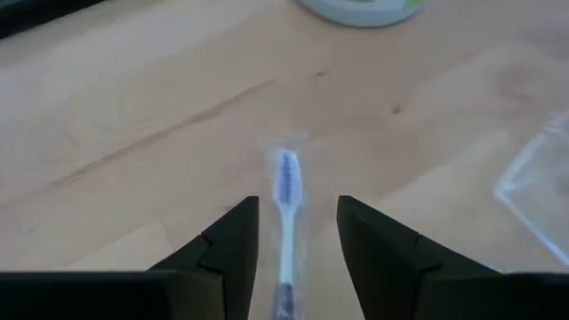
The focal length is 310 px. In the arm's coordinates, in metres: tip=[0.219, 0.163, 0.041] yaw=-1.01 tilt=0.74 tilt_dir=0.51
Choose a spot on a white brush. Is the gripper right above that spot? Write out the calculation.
White brush: at (285, 206)
Spot straight below the gripper: (284, 226)
Gap right in the picture ~ 0.000 m
Gap up in the picture ~ 0.009 m
Picture right, in the arm's axes = (cos(yaw), sin(yaw)) = (cos(-1.01), sin(-1.01)) = (0.532, -0.847)
Picture up, in the arm's axes = (-sin(yaw), cos(yaw)) = (0.847, 0.532)
Move = gap right * picture right + gap up * picture up = 0.000 * (0.532, -0.847) + 0.009 * (0.847, 0.532) = (0.008, 0.005) m
Goal = tip + move = (0.219, 0.163) + (0.008, 0.005) = (0.227, 0.168) m
Distance to move = sqrt(0.008**2 + 0.005**2) = 0.009 m
Lined up (within 0.02 m)? 0.009 < 0.02, so yes
